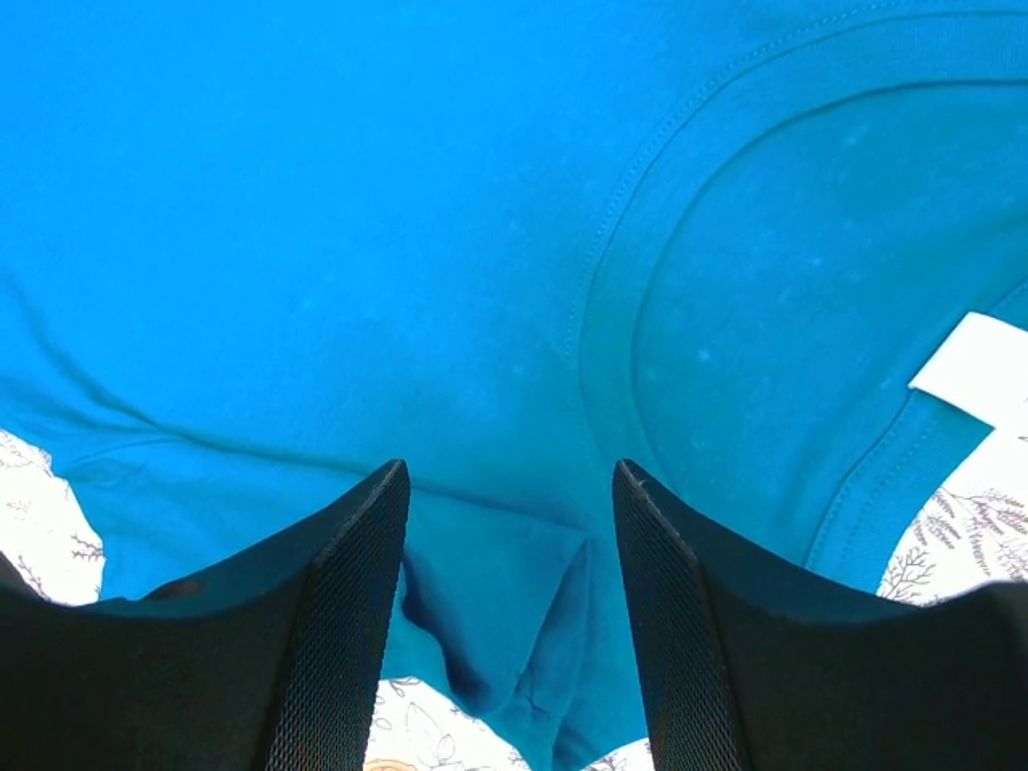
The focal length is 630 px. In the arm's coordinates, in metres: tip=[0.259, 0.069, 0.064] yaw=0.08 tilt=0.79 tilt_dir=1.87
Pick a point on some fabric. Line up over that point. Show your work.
Fabric: at (508, 248)
Spot straight below the gripper: (546, 435)
Error right in the picture ≈ -0.011 m
Error up in the picture ≈ 0.058 m
Picture right, in the arm's axes = (cos(yaw), sin(yaw)) = (cos(0.08), sin(0.08)) = (0.997, 0.080)
Picture up, in the arm's axes = (-sin(yaw), cos(yaw)) = (-0.080, 0.997)
Move = error right × picture right + error up × picture up = -0.011 × (0.997, 0.080) + 0.058 × (-0.080, 0.997) = (-0.016, 0.057) m
New position = tip + move = (0.259, 0.069) + (-0.016, 0.057) = (0.243, 0.126) m
Distance to move = √((-0.016)² + 0.057²) = 0.059 m
Already lined up (within 0.02 m)? 0.059 ≥ 0.02, so no
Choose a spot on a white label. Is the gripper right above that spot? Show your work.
White label: at (975, 373)
Spot straight below the gripper: (546, 435)
Error right in the picture ≈ 0.117 m
Error up in the picture ≈ 0.023 m
Picture right, in the arm's axes = (cos(yaw), sin(yaw)) = (cos(0.08), sin(0.08)) = (0.997, 0.080)
Picture up, in the arm's axes = (-sin(yaw), cos(yaw)) = (-0.080, 0.997)
Move = error right × picture right + error up × picture up = 0.117 × (0.997, 0.080) + 0.023 × (-0.080, 0.997) = (0.115, 0.032) m
New position = tip + move = (0.259, 0.069) + (0.115, 0.032) = (0.374, 0.101) m
Distance to move = √(0.115² + 0.032²) = 0.119 m
Lined up (within 0.02 m)? 0.119 ≥ 0.02, so no
